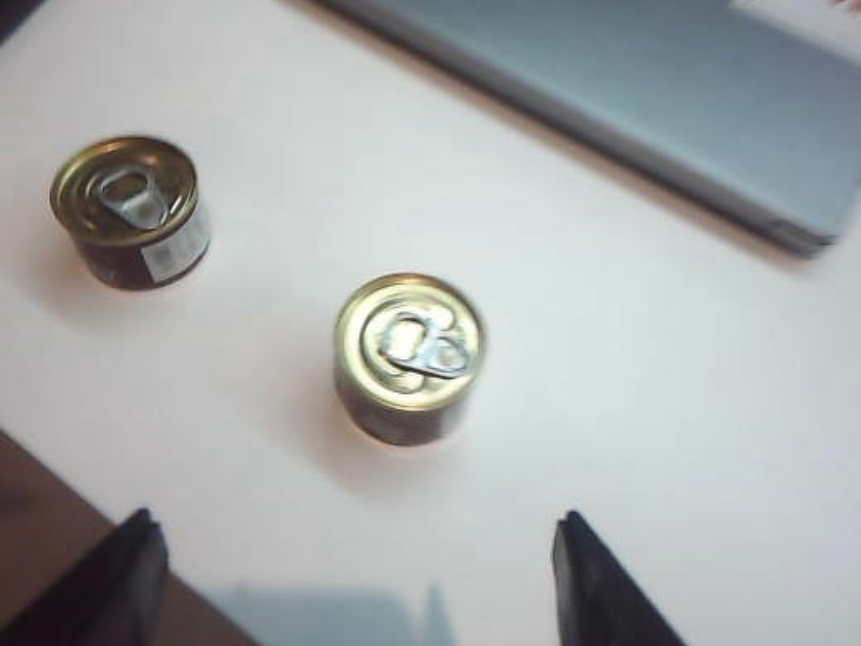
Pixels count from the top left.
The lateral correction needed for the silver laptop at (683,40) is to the right.
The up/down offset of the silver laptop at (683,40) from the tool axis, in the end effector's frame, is 0.034 m down.
